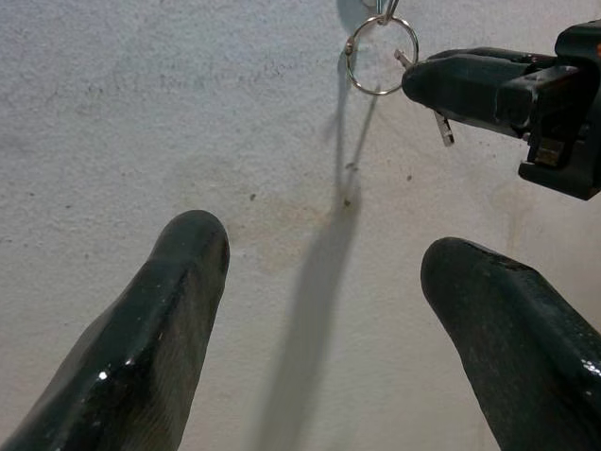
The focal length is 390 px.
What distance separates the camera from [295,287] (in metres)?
0.283

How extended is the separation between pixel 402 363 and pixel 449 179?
17.8cm

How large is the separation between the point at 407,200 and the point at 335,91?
0.348 ft

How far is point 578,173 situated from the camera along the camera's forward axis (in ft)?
0.461

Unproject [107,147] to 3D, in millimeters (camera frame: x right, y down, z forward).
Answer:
(-98, -40, 197)

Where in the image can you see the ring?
(382, 55)

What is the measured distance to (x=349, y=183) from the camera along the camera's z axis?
272 millimetres

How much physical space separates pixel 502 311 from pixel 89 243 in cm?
20.5

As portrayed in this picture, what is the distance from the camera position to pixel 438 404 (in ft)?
1.319

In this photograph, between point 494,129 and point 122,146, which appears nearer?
point 494,129

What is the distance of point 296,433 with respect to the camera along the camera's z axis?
1.105ft

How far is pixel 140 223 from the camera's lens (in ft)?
0.716

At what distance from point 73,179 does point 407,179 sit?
0.719ft

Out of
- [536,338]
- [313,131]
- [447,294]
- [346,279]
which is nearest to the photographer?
[536,338]

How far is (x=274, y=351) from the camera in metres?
0.294

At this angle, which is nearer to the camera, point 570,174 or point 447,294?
point 447,294

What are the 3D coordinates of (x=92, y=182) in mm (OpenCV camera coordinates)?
(-107, -22, 199)

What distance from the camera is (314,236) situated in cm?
27.6
